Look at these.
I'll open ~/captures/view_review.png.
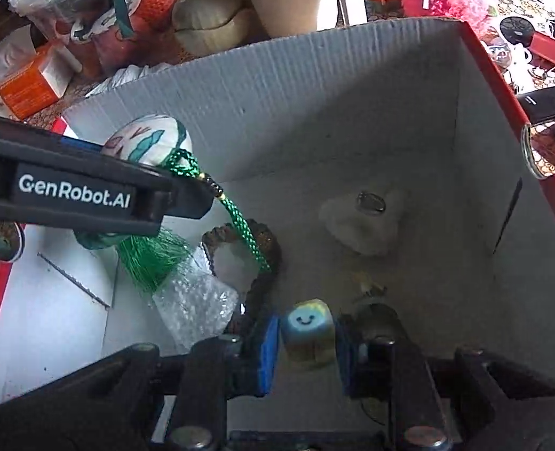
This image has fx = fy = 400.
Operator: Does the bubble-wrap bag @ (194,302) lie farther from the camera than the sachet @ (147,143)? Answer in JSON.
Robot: {"answer": true}
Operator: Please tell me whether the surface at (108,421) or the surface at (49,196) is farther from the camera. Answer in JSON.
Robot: {"answer": "surface at (49,196)"}
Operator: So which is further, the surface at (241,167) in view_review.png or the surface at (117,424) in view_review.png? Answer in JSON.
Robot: {"answer": "surface at (241,167) in view_review.png"}
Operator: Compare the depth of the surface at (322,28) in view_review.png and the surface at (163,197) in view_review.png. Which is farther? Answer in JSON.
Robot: {"answer": "surface at (322,28) in view_review.png"}
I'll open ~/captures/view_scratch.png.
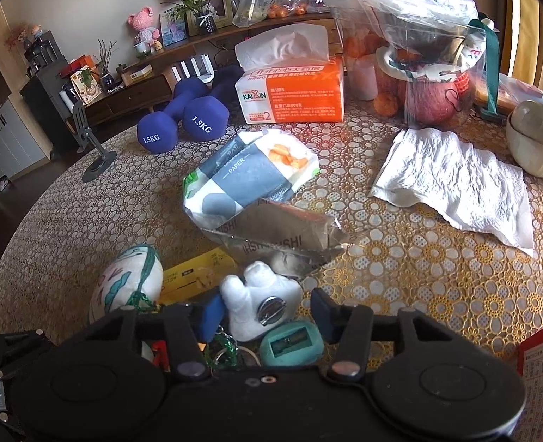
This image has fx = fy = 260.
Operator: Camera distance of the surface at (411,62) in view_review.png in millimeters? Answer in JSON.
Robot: {"answer_mm": 220}
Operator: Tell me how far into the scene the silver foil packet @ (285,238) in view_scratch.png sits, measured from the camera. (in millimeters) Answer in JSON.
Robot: {"answer_mm": 146}
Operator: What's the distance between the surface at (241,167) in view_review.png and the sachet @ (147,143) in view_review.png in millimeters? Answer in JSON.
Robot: {"answer_mm": 138}
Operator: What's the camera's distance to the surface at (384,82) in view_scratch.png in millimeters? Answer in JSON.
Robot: {"answer_mm": 271}
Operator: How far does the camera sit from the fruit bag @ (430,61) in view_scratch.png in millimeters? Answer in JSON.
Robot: {"answer_mm": 216}
